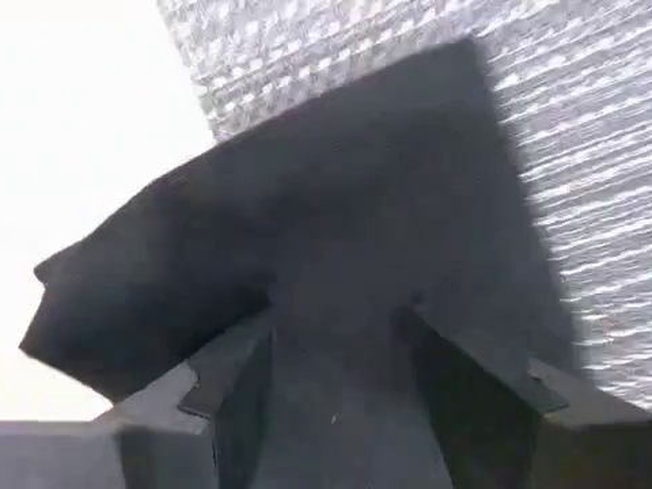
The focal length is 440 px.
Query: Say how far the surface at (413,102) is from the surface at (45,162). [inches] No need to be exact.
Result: 4 inches
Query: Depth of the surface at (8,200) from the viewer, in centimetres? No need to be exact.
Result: 13 centimetres
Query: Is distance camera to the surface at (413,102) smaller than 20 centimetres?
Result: yes
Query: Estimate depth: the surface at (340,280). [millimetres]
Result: 122 millimetres
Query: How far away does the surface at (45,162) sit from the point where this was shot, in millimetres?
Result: 124 millimetres
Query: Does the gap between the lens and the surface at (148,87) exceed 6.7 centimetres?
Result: yes
